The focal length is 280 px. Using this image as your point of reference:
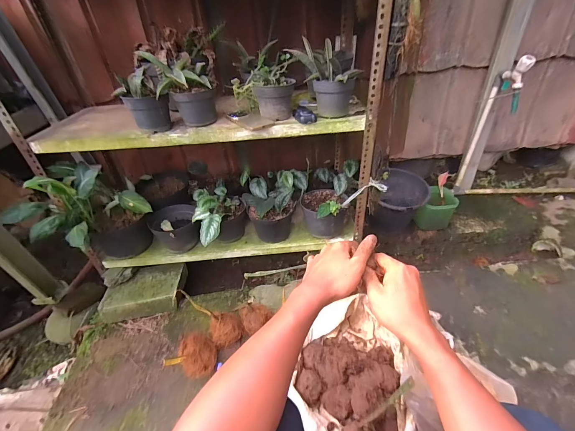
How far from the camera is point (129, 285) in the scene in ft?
3.368

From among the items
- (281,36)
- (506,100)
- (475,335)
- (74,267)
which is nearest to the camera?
(475,335)

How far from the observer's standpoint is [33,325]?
1.065 meters

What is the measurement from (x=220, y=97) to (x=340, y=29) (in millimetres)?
504

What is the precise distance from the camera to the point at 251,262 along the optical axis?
1293 millimetres

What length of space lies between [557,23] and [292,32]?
101.1cm

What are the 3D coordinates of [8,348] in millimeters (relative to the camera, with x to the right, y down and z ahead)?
(-1004, 481, 1005)

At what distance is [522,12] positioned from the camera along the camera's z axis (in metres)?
1.004

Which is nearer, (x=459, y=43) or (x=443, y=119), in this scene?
(x=459, y=43)

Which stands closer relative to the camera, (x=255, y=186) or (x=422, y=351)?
(x=422, y=351)

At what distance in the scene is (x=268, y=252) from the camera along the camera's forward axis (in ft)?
3.401

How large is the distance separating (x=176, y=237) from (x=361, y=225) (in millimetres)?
670

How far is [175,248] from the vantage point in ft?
3.444

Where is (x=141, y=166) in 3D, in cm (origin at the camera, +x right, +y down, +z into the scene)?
(-71.4, -24.2, 136.3)

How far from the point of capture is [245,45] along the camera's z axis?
104.4 cm

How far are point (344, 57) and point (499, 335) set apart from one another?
103.9 centimetres

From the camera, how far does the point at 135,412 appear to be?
753 millimetres

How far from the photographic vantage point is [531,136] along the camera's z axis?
4.334 ft

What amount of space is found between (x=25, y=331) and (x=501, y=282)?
179.2 cm

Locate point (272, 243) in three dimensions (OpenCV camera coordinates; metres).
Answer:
(-0.057, 0.107, 1.074)

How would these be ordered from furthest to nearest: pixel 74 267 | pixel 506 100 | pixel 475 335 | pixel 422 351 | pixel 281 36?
pixel 74 267
pixel 506 100
pixel 281 36
pixel 475 335
pixel 422 351

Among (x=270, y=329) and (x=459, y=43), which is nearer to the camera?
(x=270, y=329)

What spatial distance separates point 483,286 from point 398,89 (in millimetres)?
859
